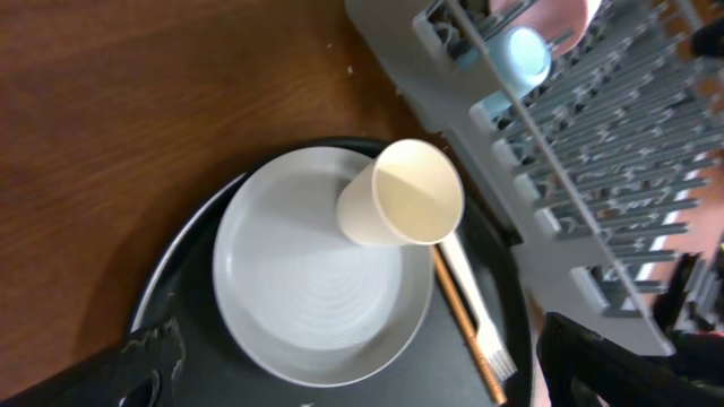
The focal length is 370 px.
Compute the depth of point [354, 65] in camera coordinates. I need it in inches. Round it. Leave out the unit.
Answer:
15
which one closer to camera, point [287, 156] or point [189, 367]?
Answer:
point [189, 367]
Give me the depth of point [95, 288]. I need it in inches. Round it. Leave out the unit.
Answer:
9
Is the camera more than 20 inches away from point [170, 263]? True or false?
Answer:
False
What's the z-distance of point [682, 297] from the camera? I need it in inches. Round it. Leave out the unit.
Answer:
20
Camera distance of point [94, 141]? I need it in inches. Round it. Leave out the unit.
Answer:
10
